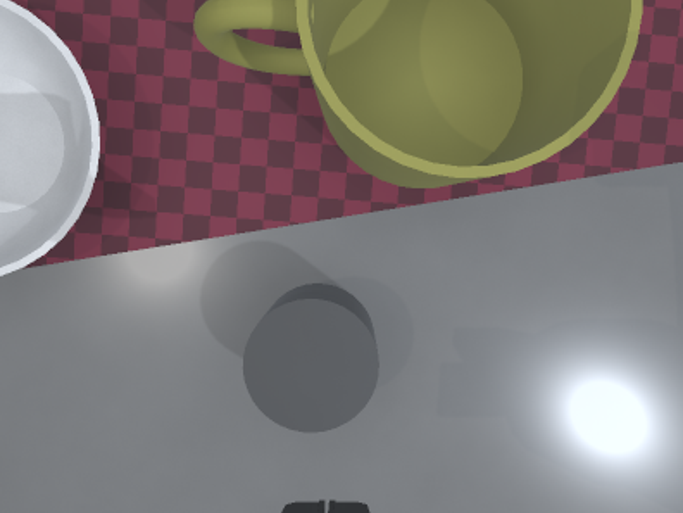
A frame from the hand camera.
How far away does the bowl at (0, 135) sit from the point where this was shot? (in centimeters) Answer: It's 26.4 cm away.
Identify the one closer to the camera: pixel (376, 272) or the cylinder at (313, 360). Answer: Going with the cylinder at (313, 360).
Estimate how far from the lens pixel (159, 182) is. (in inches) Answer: It's about 10.6 in away.
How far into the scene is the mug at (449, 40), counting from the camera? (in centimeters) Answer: Around 25.7 cm.
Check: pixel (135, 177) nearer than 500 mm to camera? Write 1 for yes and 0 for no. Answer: 1
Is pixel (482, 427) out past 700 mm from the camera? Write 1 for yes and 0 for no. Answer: 0
